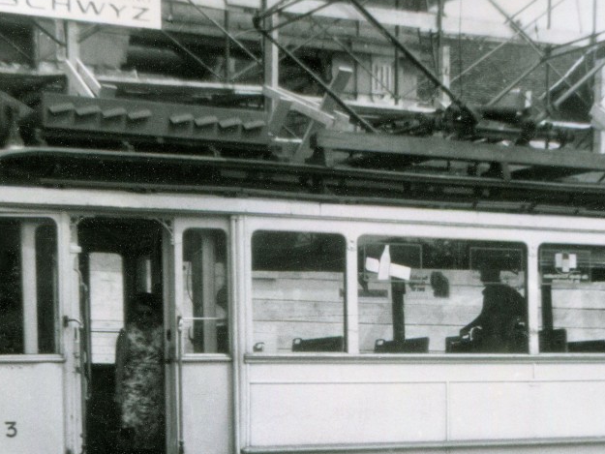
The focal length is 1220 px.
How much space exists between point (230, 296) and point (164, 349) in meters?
0.57

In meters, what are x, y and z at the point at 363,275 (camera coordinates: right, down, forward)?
(0.43, 0.34, 8.63)

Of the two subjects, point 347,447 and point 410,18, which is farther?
point 410,18

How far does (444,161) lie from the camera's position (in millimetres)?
9612

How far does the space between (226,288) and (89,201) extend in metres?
1.09

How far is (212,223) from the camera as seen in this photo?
27.3 ft

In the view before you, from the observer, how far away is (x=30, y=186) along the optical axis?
314 inches

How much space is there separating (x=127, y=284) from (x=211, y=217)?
1.22 m

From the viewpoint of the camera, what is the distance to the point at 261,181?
854 centimetres

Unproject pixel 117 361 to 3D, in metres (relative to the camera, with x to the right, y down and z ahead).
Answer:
(-1.24, 0.90, 8.27)

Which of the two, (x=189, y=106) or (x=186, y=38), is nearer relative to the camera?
(x=189, y=106)

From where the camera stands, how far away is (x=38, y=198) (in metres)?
7.89

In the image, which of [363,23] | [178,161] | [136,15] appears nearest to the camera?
[178,161]

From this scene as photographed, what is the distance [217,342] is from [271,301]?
1.54 ft

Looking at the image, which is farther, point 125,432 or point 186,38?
point 186,38

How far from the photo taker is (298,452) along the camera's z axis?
8294 millimetres

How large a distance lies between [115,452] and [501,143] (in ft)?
12.4

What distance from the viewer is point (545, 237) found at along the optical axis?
918cm

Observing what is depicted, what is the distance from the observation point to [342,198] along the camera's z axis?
8.66 meters

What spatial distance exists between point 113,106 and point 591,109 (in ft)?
35.0

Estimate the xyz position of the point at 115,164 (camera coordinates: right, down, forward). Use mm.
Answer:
(-1226, -413, 8151)

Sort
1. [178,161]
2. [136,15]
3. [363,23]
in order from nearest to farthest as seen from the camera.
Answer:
[178,161], [136,15], [363,23]

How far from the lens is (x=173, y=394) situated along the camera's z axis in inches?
319
